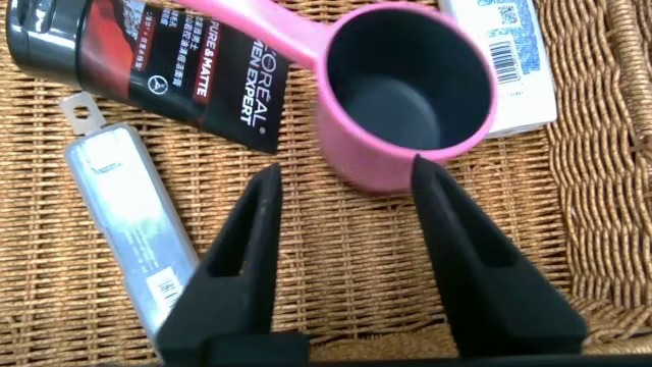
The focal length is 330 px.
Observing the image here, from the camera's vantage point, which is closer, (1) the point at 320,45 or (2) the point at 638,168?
(1) the point at 320,45

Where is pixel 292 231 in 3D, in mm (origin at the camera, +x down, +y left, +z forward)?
(29, 16, 195)

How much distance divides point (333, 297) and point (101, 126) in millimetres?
159

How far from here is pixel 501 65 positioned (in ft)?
0.651

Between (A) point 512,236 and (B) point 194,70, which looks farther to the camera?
(A) point 512,236

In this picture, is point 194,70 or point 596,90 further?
point 596,90

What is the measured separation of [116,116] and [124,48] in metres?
0.044

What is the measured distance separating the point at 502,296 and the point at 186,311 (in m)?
0.067

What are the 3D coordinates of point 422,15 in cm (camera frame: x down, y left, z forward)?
(-8.8, -5.4, 17.3)

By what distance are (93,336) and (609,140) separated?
309mm

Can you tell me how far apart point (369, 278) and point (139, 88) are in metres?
0.163

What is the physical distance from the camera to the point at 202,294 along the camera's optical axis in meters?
0.071

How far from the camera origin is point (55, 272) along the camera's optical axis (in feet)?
0.572

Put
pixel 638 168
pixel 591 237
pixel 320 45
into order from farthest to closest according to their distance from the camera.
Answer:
pixel 591 237, pixel 638 168, pixel 320 45

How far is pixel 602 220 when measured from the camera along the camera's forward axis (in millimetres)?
195

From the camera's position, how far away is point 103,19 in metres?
0.152

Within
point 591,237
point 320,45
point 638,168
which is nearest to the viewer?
point 320,45

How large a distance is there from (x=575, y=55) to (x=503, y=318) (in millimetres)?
217

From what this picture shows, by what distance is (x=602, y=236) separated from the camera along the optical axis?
19.5cm

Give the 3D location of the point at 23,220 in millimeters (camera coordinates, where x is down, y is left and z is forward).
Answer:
(21, 159, 175)

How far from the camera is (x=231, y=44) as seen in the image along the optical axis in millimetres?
185

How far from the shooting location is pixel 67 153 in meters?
0.167

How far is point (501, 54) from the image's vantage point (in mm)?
199
